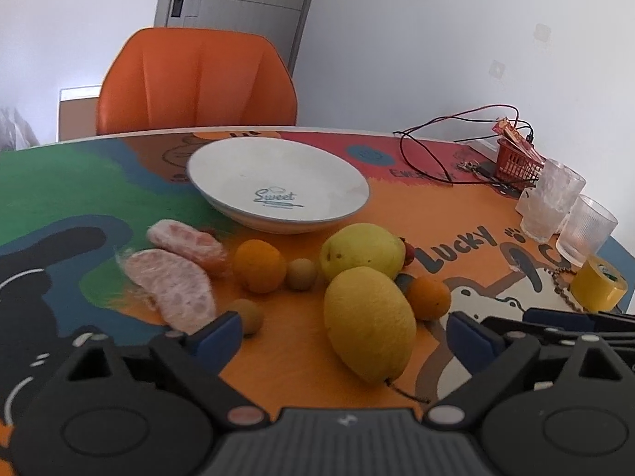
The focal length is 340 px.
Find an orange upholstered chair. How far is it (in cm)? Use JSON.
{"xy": [195, 80], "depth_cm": 70.1}
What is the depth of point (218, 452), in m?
0.05
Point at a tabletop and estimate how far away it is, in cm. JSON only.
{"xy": [305, 369], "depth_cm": 21.8}
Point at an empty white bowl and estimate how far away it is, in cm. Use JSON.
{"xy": [276, 185], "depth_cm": 40.8}
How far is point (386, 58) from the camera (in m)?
1.31
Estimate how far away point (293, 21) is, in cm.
175.7
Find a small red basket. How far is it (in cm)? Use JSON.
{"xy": [517, 163], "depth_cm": 70.8}
